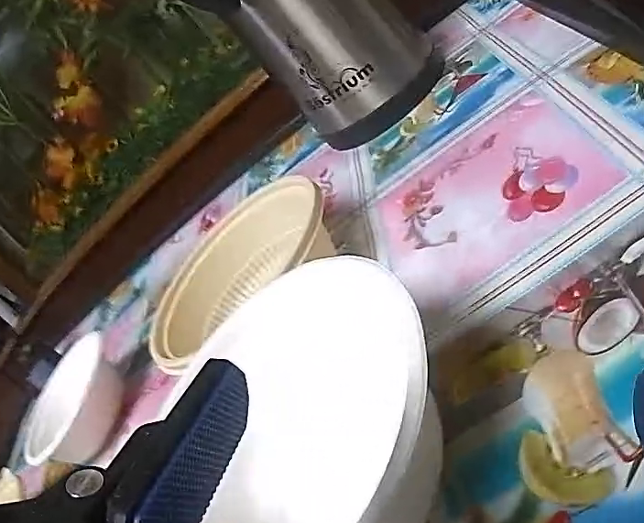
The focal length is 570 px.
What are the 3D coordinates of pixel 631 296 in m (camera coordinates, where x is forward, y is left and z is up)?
(0.176, -0.107, -0.014)

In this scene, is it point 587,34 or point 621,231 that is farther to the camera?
point 587,34

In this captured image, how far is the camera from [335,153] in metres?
0.48

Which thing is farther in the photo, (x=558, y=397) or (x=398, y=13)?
(x=398, y=13)

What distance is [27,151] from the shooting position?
136.5 centimetres

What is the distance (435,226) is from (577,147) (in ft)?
0.28

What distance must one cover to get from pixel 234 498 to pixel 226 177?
0.48m

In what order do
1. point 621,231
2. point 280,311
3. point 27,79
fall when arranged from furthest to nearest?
1. point 27,79
2. point 280,311
3. point 621,231

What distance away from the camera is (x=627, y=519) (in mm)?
129

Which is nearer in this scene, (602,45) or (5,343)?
(602,45)

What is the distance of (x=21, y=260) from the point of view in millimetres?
1520

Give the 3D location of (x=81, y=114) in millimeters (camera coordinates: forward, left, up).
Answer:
(1281, 612, 342)

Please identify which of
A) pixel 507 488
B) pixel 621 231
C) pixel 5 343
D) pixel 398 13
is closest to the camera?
pixel 507 488

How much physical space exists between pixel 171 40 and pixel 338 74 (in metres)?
0.99

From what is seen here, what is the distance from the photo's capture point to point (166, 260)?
624mm

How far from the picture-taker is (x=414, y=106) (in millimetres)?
428

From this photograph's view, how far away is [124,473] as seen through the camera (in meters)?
0.09

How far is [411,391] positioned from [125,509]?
0.295 feet

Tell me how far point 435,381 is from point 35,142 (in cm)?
143.4

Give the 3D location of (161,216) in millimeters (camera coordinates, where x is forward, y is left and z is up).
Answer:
(1376, 405, 105)

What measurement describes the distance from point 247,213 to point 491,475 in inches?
10.29

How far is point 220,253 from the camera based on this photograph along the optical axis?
1.297ft

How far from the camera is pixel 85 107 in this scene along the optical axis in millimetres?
1273
